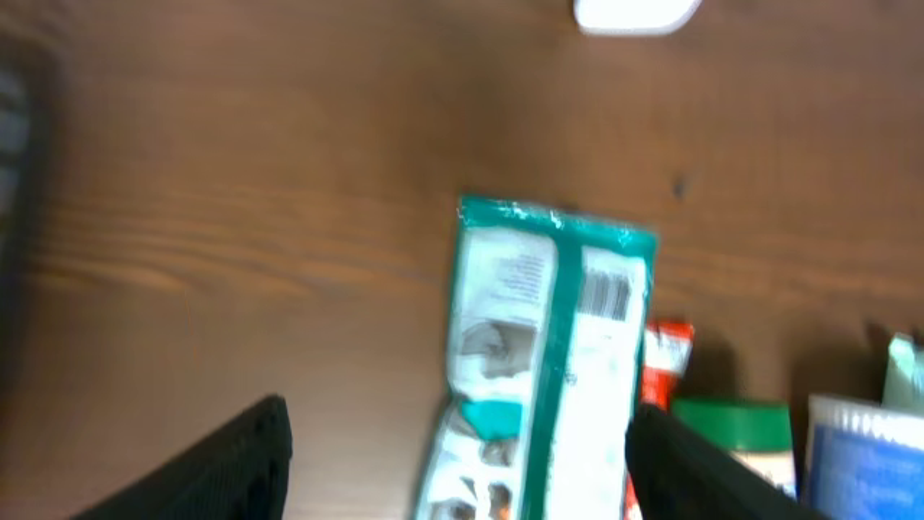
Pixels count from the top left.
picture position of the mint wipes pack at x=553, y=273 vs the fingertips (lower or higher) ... Higher.
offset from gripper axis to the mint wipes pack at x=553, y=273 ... Right: 5.8 cm and down: 7.1 cm.
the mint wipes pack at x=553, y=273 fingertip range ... 22.1 cm.
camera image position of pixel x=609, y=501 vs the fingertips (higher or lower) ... Lower.
